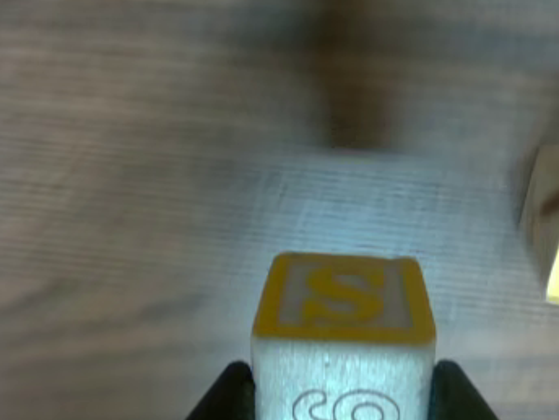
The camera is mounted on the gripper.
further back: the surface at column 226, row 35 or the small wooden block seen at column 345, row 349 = The surface at column 226, row 35
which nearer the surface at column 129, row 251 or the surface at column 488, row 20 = The surface at column 488, row 20
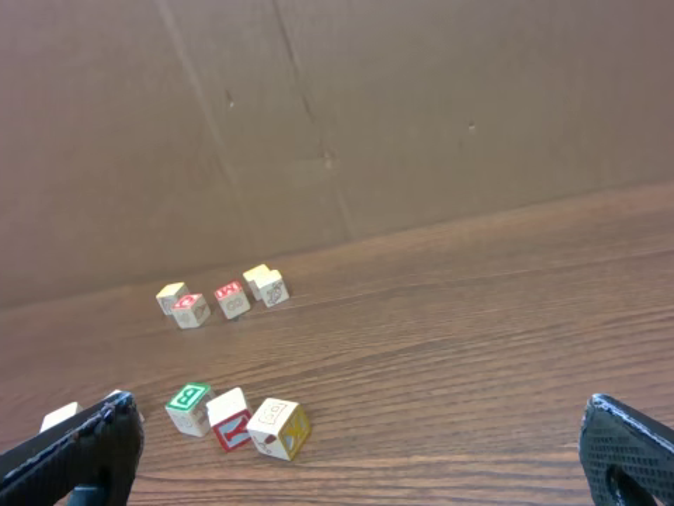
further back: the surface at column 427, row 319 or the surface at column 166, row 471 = The surface at column 427, row 319
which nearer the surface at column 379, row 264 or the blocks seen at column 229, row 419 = The blocks seen at column 229, row 419
